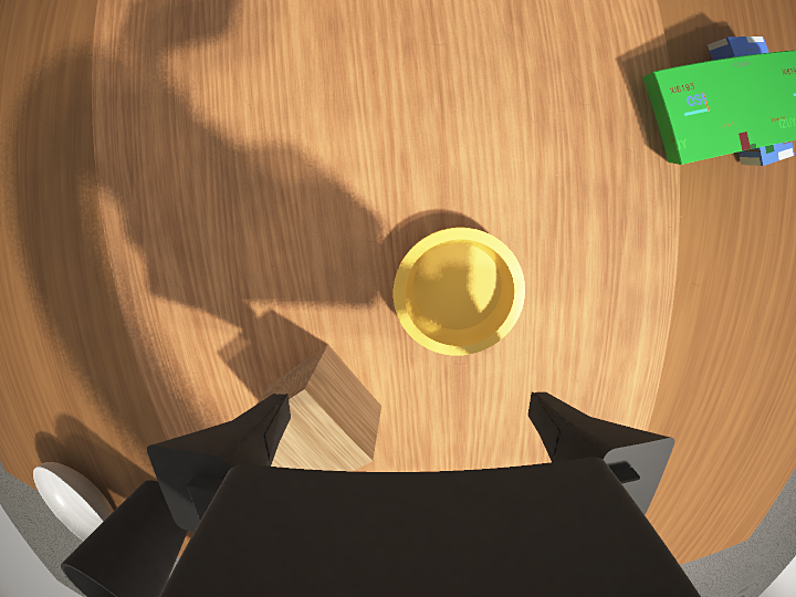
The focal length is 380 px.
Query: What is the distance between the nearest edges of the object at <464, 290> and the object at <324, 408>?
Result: 4 cm.
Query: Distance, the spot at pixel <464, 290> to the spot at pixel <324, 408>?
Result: 8 cm.
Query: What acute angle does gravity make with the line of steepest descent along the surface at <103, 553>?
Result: 6 degrees.
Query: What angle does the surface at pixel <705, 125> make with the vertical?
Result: 72 degrees.
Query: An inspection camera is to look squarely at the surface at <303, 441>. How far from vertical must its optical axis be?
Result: 0 degrees.
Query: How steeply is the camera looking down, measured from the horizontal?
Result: 72 degrees.
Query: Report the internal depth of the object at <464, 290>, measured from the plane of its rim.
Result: 1 cm.
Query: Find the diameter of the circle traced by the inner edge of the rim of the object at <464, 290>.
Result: 5 cm.
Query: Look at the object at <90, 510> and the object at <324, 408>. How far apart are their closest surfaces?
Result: 23 cm.
